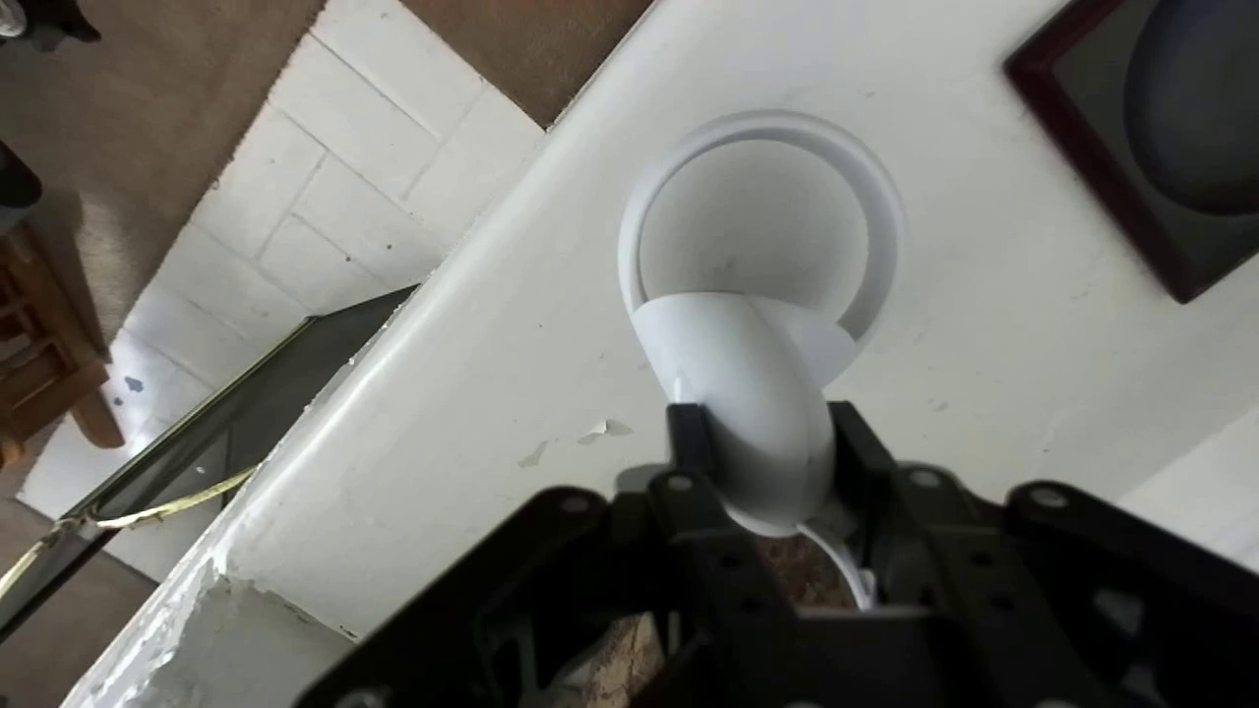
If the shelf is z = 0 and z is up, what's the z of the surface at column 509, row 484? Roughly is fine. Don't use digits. zero millimetres
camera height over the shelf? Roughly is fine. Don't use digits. two hundred fifty-six millimetres
